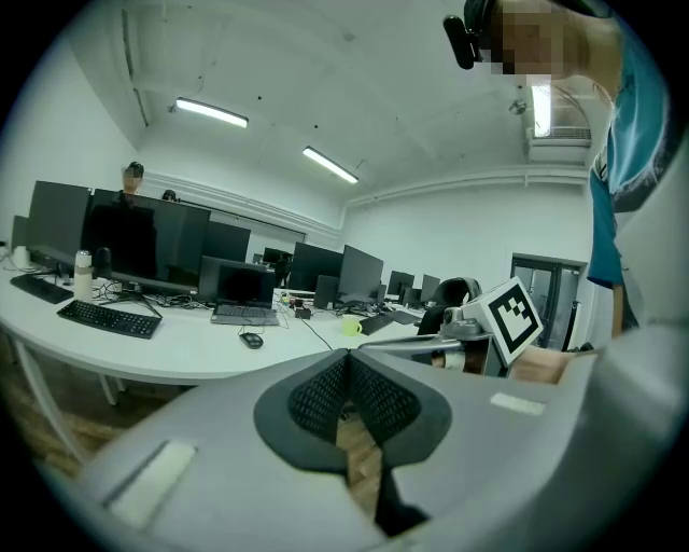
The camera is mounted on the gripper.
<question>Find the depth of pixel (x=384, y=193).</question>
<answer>Approx. 325 cm.</answer>
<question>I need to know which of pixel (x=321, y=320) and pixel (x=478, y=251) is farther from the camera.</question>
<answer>Pixel (x=478, y=251).</answer>
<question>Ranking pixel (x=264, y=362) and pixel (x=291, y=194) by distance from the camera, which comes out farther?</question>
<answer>Pixel (x=291, y=194).</answer>
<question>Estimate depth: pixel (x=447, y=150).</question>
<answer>Approx. 205 cm.</answer>
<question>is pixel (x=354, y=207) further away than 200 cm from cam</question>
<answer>Yes.</answer>
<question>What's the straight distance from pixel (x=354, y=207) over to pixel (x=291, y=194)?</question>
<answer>Approx. 164 cm.</answer>
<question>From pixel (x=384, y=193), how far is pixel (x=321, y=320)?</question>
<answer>Approx. 322 cm.</answer>
